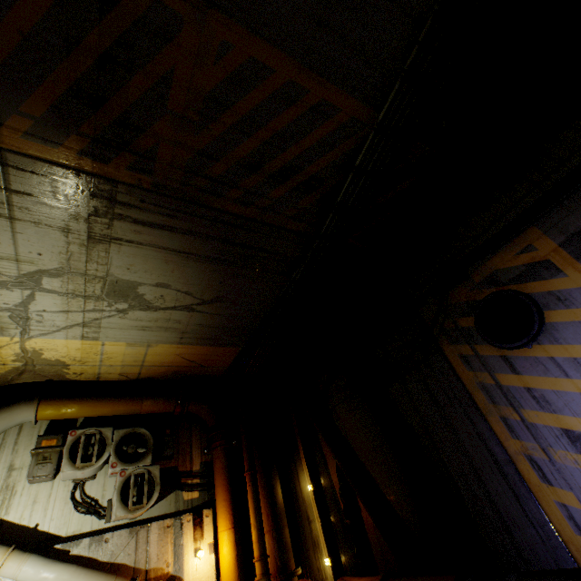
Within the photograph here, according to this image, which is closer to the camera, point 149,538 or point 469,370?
point 469,370

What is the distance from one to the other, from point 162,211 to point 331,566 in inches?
291

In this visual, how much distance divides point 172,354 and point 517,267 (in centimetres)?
703

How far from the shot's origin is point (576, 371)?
3.39 m

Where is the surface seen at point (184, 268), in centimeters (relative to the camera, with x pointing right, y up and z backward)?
(-186, 39, -511)

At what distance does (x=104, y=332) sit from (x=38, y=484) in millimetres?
3282

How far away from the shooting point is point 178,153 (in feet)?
12.0

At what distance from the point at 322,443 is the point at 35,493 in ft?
19.4

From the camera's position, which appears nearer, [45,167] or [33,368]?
[45,167]

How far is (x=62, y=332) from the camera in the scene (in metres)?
5.61

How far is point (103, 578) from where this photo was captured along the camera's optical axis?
5000 millimetres

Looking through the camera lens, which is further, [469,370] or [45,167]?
[469,370]

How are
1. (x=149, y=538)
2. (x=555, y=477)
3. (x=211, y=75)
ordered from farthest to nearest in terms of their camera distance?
(x=149, y=538) > (x=555, y=477) > (x=211, y=75)

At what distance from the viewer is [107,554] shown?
17.9 feet

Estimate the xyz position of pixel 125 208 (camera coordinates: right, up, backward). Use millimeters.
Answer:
(-2284, 1139, -4027)

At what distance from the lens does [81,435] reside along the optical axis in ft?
20.1

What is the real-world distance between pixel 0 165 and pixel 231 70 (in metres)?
2.84

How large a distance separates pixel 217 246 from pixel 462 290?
4065 mm

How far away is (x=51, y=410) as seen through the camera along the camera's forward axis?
616 cm

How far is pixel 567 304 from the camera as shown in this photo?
3539mm

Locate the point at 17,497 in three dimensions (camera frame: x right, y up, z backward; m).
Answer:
(-5.24, -3.97, -5.58)

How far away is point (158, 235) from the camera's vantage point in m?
4.48

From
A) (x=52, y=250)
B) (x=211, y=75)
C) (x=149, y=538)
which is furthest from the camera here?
(x=149, y=538)
